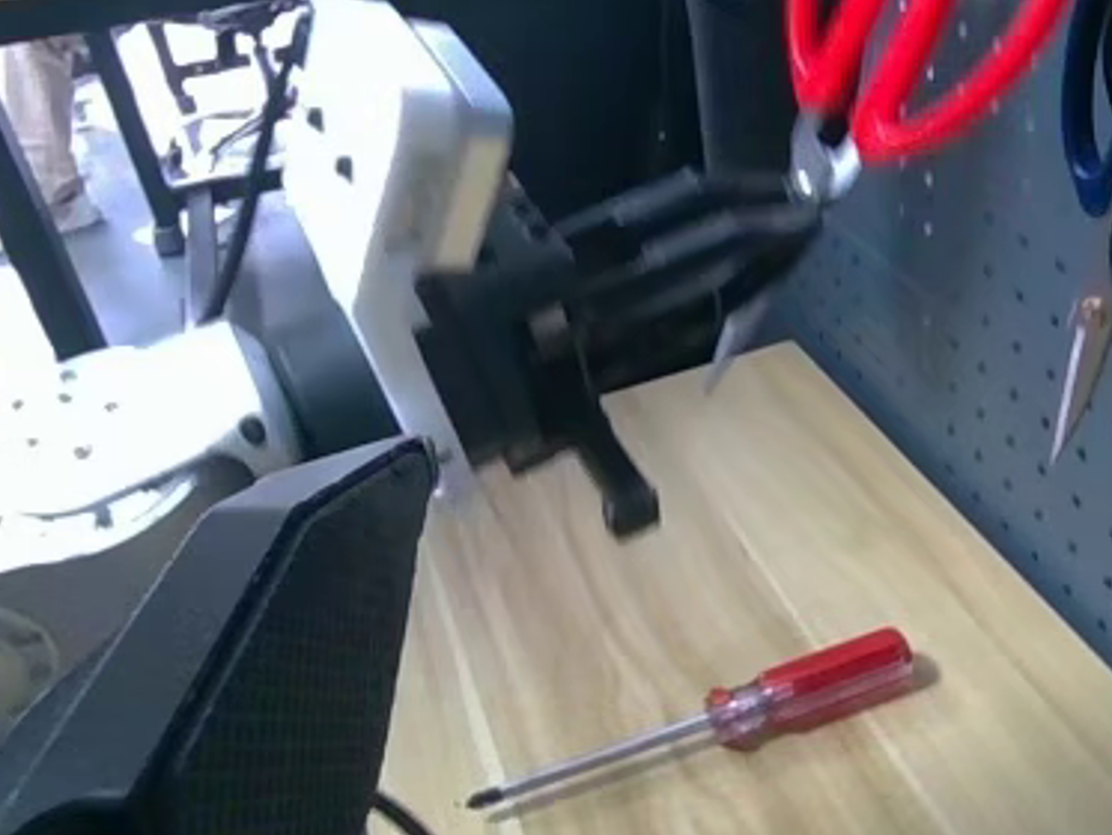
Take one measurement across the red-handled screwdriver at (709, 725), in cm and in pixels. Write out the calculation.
Actual size ≈ 17.7 cm
Edge pixels: (476, 808), (909, 656)
Apparent size = √((909 − 476)² + (808 − 656)²) = 459 px
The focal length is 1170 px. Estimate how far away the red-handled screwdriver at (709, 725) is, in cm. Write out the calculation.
Distance from the camera = focal length × actual size ÷ apparent size = 1170 × 17.7 ÷ 459 = 45.1 cm
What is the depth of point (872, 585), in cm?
52.1
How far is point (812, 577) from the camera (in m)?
0.53
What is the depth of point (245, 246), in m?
0.27
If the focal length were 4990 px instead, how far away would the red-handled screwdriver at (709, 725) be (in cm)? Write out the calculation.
Distance from the camera = focal length × actual size ÷ apparent size = 4990 × 17.7 ÷ 459 = 192.4 cm
